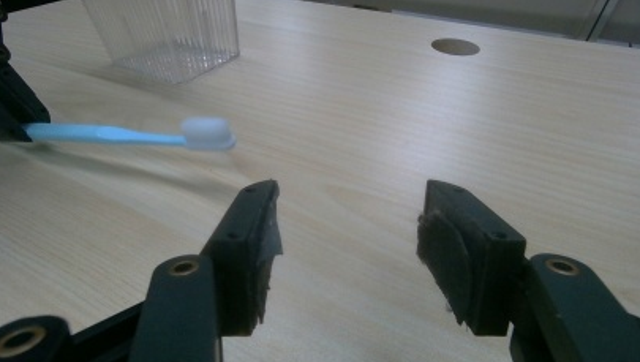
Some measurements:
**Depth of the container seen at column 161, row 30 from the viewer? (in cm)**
26.3 cm

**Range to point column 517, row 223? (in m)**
0.183 m

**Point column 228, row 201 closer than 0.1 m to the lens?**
no

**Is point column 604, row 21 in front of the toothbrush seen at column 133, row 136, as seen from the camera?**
no

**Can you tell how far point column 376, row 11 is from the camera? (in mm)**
439 mm

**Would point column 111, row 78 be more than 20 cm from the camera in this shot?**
yes

